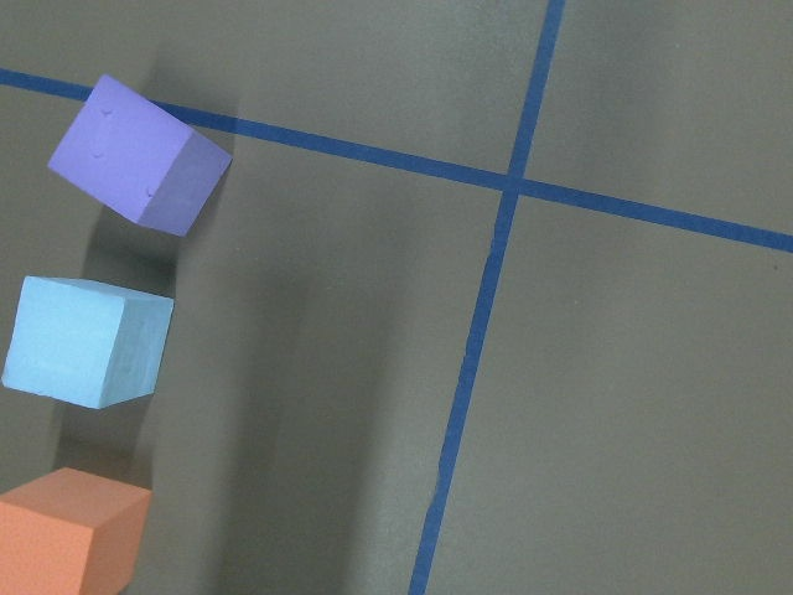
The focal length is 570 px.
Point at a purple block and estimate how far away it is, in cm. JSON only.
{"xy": [139, 160], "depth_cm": 30.8}
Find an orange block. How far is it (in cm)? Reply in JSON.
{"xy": [72, 523], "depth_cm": 30.4}
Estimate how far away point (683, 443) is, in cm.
34.6
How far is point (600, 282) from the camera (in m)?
0.350
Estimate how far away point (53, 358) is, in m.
0.306
